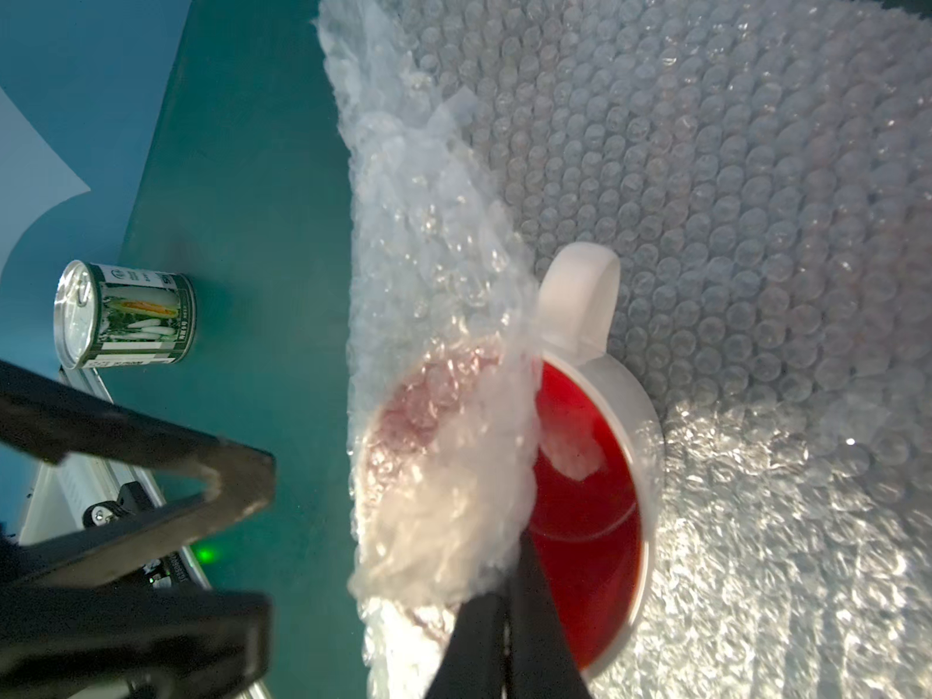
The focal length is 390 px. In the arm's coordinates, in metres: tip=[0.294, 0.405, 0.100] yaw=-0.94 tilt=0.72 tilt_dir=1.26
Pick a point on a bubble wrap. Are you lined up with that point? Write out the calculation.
Bubble wrap: pixel (804, 156)
Spot straight below the gripper: (585, 478)
Error right in the image ≈ 0.081 m
Error up in the image ≈ 0.113 m
Image right, in the arm's axes = (cos(yaw), sin(yaw)) = (cos(-0.94), sin(-0.94)) = (0.590, -0.808)
Image up, in the arm's axes = (-sin(yaw), cos(yaw)) = (0.808, 0.590)
Move = error right · image right + error up · image up = 0.081 · (0.590, -0.808) + 0.113 · (0.808, 0.590) = (0.139, 0.001) m
Goal = tip + move = (0.294, 0.405) + (0.139, 0.001) = (0.433, 0.406) m
Length of the move = √(0.139² + 0.001²) = 0.139 m
Lined up (within 0.02 m)? 0.139 ≥ 0.02, so no
